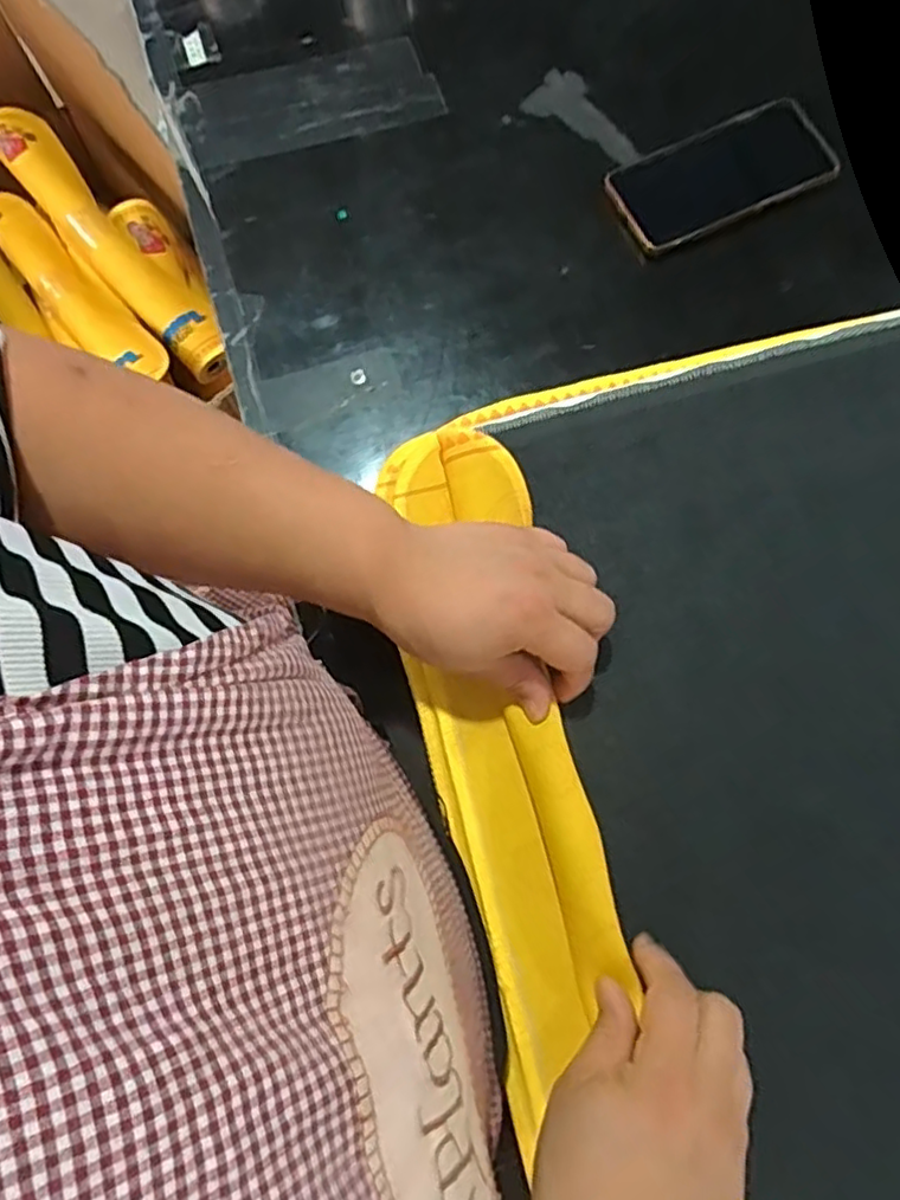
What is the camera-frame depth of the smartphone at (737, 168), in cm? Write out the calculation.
Opposite edges: (622, 219), (819, 132)
True span across the view ≈ 16.5 cm
Span in the image = √((819 − 622)² + (219 − 132)²) = 215 px
Focal length ≈ 730 px
Depth = focal length × true span ÷ span in the image = 730 × 16.5 ÷ 215 = 56.0 cm
